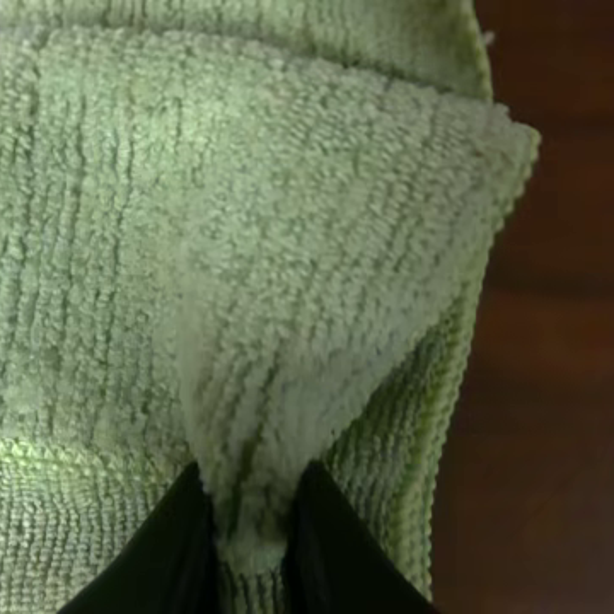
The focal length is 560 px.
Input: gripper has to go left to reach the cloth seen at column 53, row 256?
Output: Yes.
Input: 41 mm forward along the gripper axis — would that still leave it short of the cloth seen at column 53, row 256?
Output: No.
